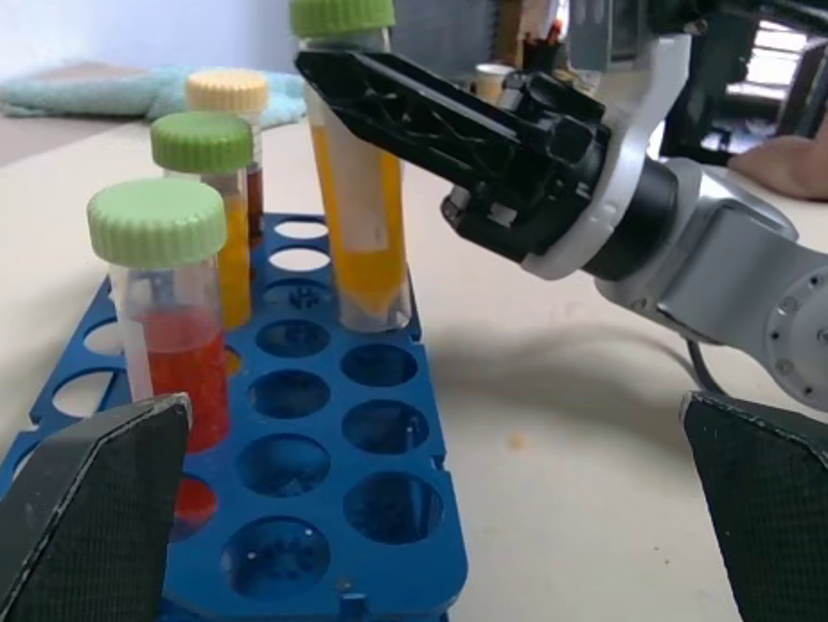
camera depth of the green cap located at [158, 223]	17.0 cm
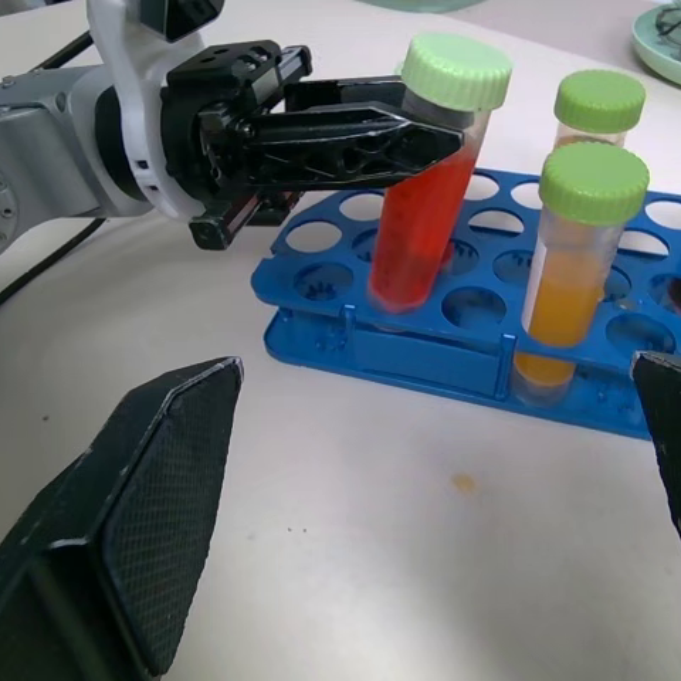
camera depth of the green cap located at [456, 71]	17.2 cm
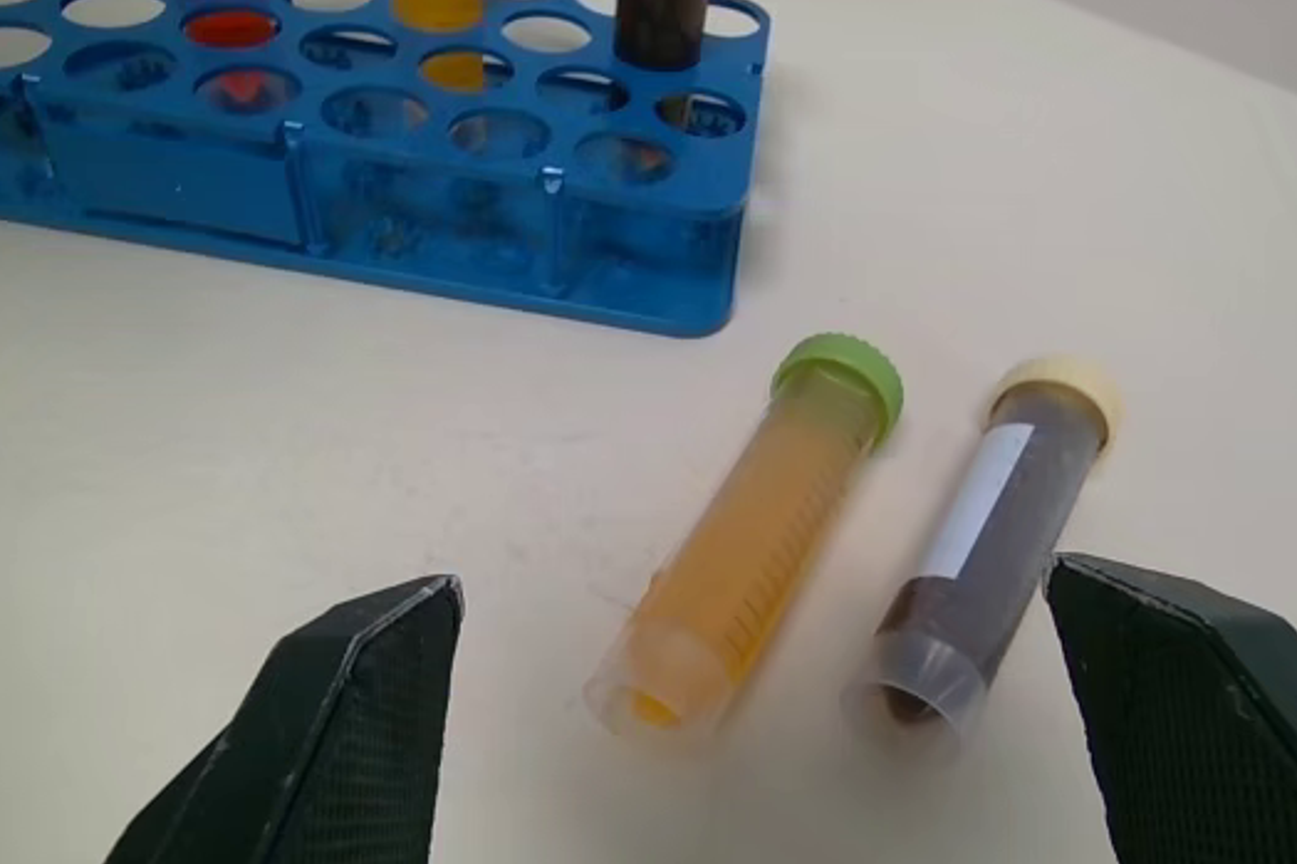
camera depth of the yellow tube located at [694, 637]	19.9 cm
